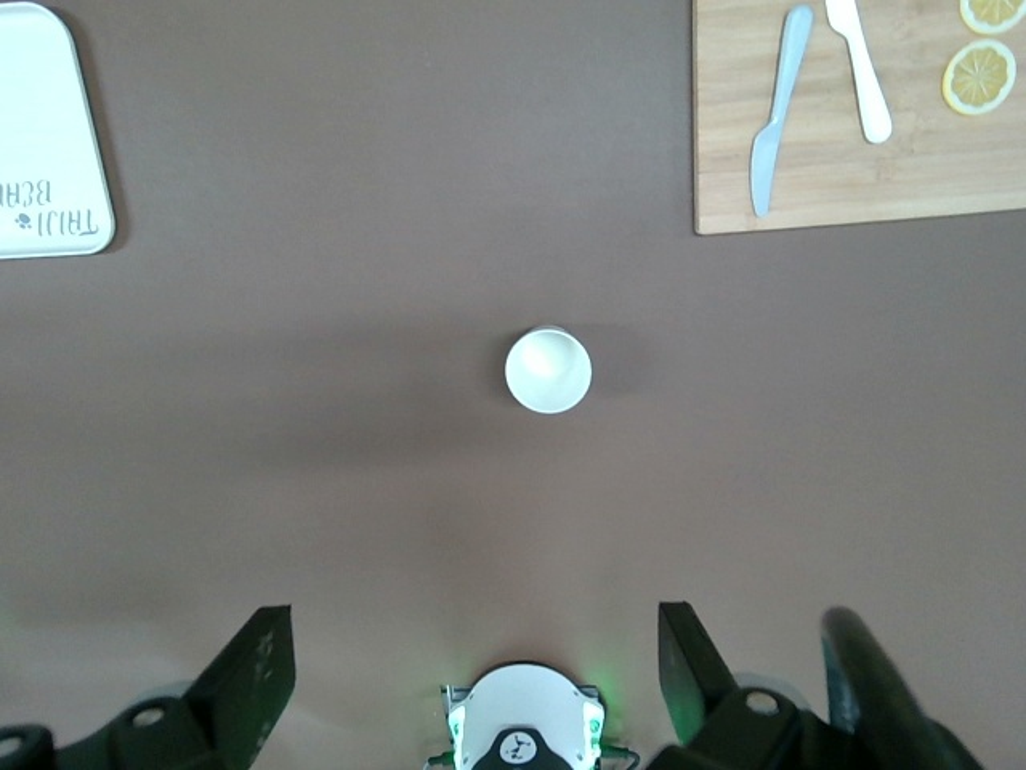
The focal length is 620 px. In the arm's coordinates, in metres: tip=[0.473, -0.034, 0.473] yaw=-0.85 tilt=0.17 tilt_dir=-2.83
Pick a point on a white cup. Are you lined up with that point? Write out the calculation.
White cup: pixel (547, 361)
Where the gripper would land: (532, 318)
Offset right in the picture ≈ 0.015 m
Offset up in the picture ≈ -0.034 m
Picture right, in the arm's axes = (cos(yaw), sin(yaw)) = (cos(-0.85), sin(-0.85)) = (0.660, -0.751)
Picture up, in the arm's axes = (-sin(yaw), cos(yaw)) = (0.751, 0.660)
Move = offset right × picture right + offset up × picture up = 0.015 × (0.660, -0.751) + (-0.034) × (0.751, 0.660) = (-0.016, -0.034) m
Target = tip + move = (0.473, -0.034) + (-0.016, -0.034) = (0.457, -0.068) m
Length of the move = √((-0.016)² + (-0.034)²) = 0.038 m
Lined up (within 0.02 m)? 0.038 ≥ 0.02, so no
